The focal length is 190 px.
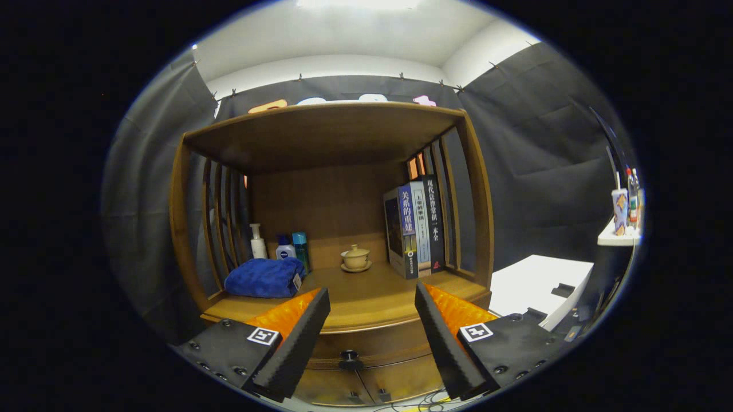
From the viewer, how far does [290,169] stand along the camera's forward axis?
1.861 feet

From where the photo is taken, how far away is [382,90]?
34.60 inches

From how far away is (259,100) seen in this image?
71.8 centimetres

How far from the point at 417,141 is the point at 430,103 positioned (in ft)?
2.626

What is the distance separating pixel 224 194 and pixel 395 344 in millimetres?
557

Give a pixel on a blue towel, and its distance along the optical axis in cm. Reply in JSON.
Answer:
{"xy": [264, 277], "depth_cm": 34.2}

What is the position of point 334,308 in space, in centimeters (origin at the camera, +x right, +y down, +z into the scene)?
(-7.0, 20.4, 30.4)

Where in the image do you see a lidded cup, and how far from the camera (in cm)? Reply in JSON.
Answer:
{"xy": [355, 258], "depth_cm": 50.6}

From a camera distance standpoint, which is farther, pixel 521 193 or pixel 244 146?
pixel 521 193

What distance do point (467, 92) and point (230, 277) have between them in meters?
1.856

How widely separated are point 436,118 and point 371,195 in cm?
37.1

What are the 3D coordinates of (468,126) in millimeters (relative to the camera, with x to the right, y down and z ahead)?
(191, -199, 297)

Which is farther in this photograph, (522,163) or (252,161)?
(522,163)

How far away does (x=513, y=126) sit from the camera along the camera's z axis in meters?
0.840

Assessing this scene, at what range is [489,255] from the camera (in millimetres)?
282

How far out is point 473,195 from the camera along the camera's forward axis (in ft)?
1.037

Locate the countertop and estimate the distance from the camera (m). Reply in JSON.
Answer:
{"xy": [366, 300], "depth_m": 0.332}

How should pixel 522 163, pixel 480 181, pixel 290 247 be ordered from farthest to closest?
pixel 522 163 > pixel 290 247 > pixel 480 181

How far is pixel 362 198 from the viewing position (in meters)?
0.628

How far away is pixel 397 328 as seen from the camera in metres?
0.243

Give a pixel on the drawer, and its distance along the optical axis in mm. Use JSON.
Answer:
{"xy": [366, 349], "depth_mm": 237}
